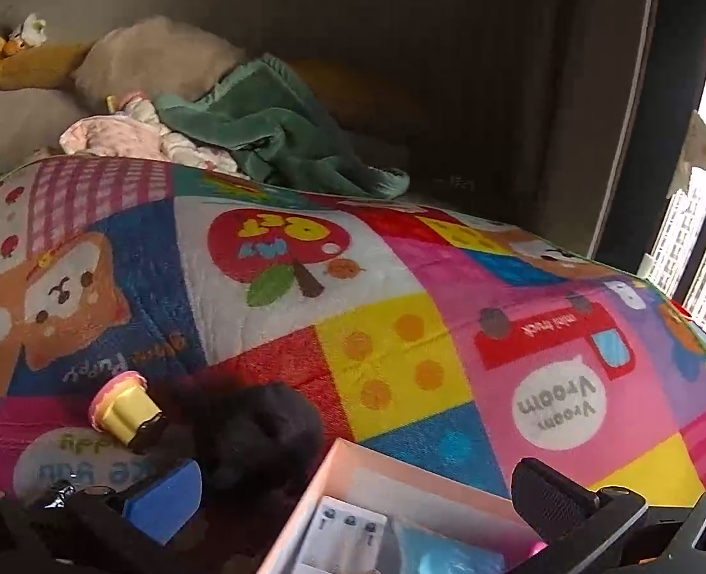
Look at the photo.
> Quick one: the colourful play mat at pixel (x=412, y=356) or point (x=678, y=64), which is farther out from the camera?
point (x=678, y=64)
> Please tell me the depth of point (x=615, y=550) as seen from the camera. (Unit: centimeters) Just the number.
7
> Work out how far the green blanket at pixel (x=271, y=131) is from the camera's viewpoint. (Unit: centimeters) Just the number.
84
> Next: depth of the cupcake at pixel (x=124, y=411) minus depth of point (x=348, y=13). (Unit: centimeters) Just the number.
-72
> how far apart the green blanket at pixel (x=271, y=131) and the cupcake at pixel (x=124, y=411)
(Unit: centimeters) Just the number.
65
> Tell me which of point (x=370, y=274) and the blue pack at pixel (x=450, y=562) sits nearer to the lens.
blue pack at pixel (x=450, y=562)
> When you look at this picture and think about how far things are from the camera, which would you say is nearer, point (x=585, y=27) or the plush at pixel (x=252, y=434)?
plush at pixel (x=252, y=434)
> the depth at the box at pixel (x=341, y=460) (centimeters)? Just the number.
29
